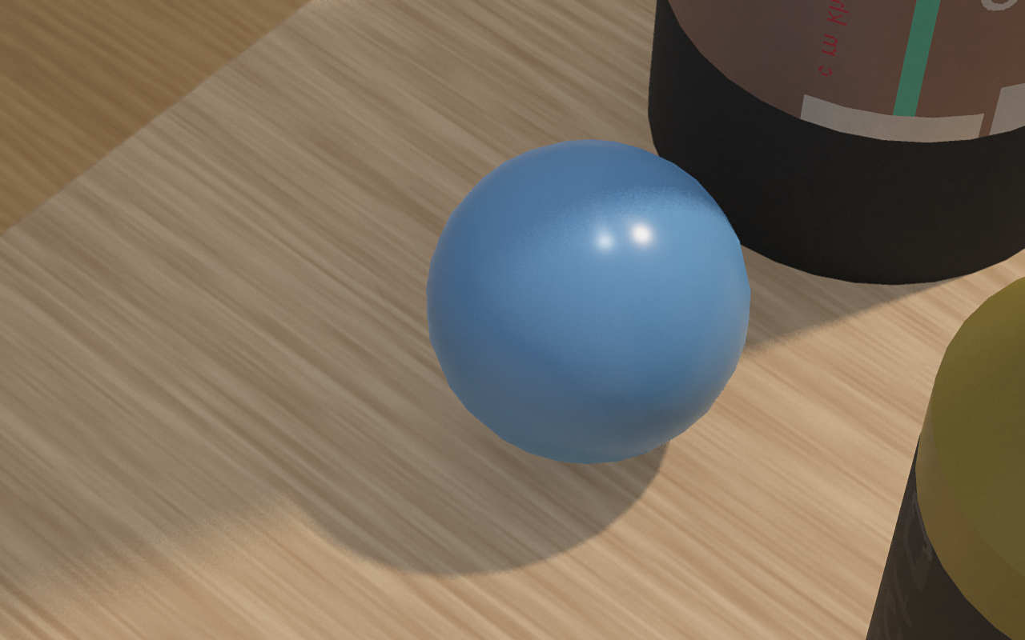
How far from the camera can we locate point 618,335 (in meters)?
0.381

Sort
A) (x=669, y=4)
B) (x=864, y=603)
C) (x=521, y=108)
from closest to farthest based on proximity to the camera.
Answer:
(x=864, y=603)
(x=669, y=4)
(x=521, y=108)

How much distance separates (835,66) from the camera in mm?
406

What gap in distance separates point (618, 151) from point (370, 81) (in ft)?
0.313

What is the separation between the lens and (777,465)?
0.422 meters

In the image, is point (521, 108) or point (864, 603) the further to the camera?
point (521, 108)

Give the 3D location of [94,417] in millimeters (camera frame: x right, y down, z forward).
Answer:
(-75, 17, 426)

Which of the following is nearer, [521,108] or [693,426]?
[693,426]

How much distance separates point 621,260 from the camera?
0.382 m

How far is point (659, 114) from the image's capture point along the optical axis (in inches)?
18.09

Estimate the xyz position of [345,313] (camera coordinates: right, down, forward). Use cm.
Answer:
(-3.1, -0.1, 44.1)

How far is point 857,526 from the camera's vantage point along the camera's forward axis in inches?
16.30

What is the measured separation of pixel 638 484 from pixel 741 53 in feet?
0.256

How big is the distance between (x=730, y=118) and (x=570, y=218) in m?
0.060

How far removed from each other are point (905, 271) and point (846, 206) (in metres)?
0.022

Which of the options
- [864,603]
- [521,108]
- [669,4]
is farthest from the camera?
[521,108]

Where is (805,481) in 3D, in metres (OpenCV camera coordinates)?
(0.052, 0.029, 0.420)

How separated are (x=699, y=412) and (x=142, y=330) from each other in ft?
0.353

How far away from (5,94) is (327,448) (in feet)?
3.670

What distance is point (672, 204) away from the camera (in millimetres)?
390

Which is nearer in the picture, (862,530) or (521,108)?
(862,530)

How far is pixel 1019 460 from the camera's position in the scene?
0.964ft

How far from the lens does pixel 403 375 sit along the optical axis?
1.419 feet
